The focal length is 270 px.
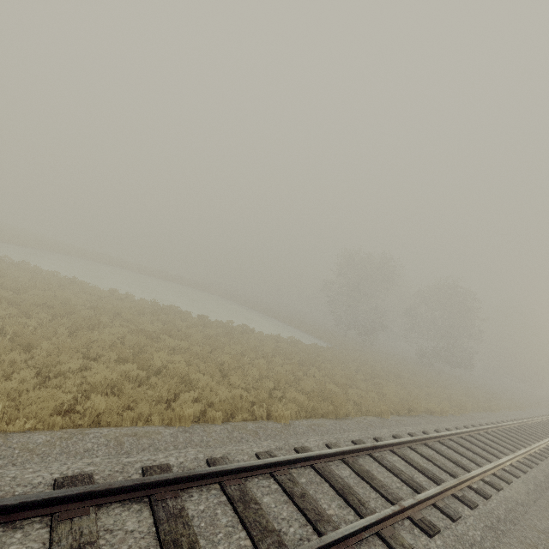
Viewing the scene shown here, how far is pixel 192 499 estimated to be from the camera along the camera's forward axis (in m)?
3.95

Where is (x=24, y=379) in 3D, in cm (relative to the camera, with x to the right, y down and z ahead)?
(-557, 234, 612)

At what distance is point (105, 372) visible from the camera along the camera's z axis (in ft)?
22.2

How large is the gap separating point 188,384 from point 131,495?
4.93 m

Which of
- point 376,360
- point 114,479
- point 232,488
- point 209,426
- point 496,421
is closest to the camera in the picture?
point 114,479

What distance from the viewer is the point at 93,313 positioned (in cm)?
1284

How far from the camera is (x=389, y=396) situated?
1466cm

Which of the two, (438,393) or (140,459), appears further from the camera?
(438,393)

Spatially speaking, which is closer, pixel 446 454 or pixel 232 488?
pixel 232 488

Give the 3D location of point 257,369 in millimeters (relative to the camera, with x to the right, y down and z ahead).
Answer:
(-725, 4106, 11891)

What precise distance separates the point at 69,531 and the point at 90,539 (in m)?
0.25

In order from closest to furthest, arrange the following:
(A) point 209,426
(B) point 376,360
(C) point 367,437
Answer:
(A) point 209,426 → (C) point 367,437 → (B) point 376,360

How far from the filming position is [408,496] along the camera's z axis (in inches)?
227

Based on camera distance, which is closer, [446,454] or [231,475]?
[231,475]

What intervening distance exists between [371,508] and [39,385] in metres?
7.70

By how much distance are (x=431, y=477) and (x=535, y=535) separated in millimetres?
2228

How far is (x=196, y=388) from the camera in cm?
861

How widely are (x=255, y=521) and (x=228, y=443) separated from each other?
2.07 meters

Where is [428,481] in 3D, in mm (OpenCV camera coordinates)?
(3716, 5000, 6625)

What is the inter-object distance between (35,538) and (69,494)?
40 cm

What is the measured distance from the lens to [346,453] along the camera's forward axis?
253 inches
